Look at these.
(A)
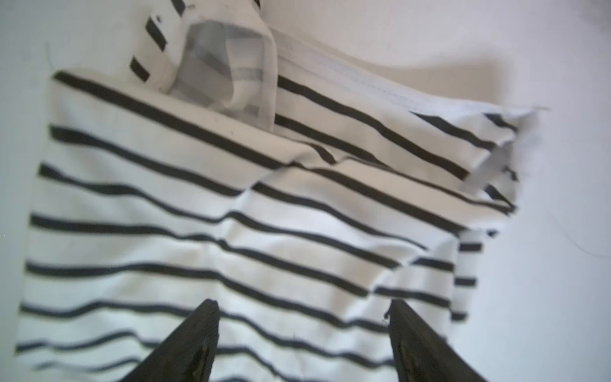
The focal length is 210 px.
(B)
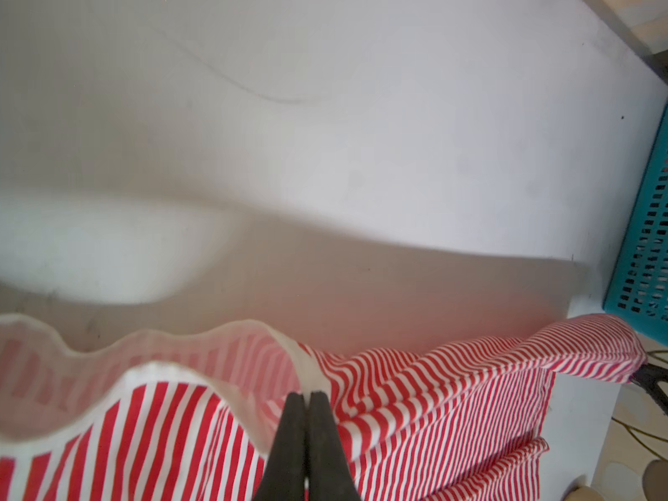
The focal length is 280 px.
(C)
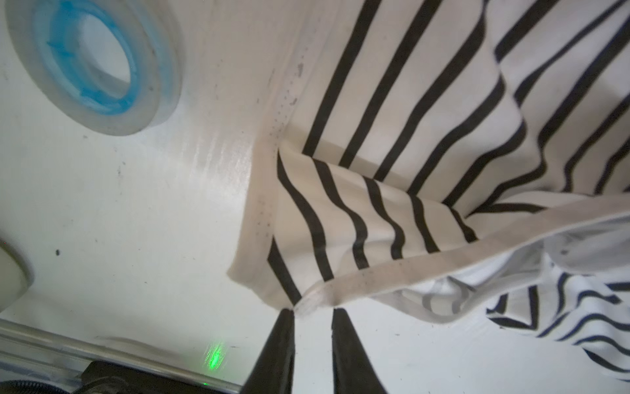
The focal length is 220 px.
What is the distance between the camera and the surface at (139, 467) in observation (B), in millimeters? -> Approximately 137 mm
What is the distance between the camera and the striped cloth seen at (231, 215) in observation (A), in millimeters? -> Approximately 102 mm
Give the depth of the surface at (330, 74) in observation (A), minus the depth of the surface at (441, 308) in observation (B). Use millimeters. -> -131 mm
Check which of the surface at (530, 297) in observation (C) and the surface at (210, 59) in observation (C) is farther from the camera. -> The surface at (530, 297) in observation (C)
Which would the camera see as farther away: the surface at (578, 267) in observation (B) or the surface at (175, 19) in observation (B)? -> The surface at (578, 267) in observation (B)
